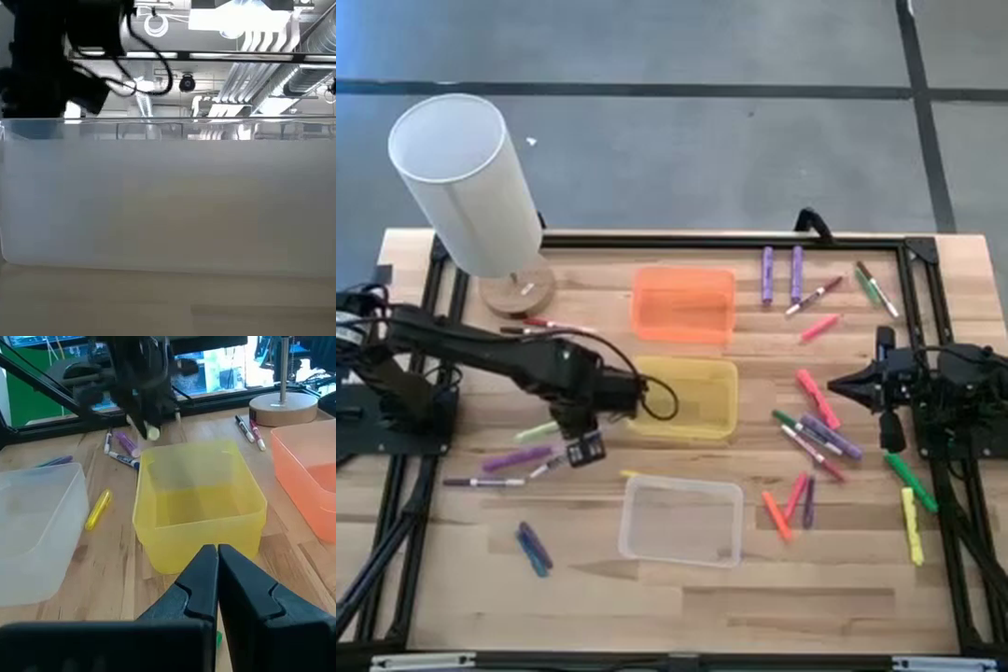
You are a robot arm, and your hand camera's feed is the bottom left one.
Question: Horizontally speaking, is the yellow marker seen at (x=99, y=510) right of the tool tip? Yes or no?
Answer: No.

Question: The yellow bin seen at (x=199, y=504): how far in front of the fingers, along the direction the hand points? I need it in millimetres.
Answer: Approx. 289 millimetres.

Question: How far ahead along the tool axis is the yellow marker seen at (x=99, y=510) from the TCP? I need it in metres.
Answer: Approx. 0.287 metres.

